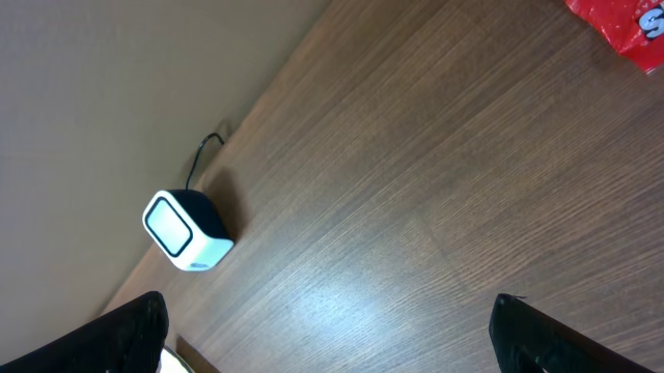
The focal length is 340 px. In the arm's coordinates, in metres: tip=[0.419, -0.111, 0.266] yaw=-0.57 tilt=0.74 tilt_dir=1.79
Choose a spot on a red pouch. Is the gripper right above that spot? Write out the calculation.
Red pouch: pixel (628, 20)
Where the gripper would land: (486, 237)
Gap right in the image ≈ 0.107 m
Gap up in the image ≈ 0.173 m
Image right, in the arm's axes = (cos(yaw), sin(yaw)) = (cos(-0.57), sin(-0.57)) = (0.842, -0.540)
Image up, in the arm's axes = (-sin(yaw), cos(yaw)) = (0.540, 0.842)
Move = gap right · image right + gap up · image up = 0.107 · (0.842, -0.540) + 0.173 · (0.540, 0.842) = (0.184, 0.088) m
Target = tip + move = (0.419, -0.111) + (0.184, 0.088) = (0.603, -0.023) m
Length of the move = √(0.184² + 0.088²) = 0.204 m
Lined up (within 0.02 m)? 0.204 ≥ 0.02, so no
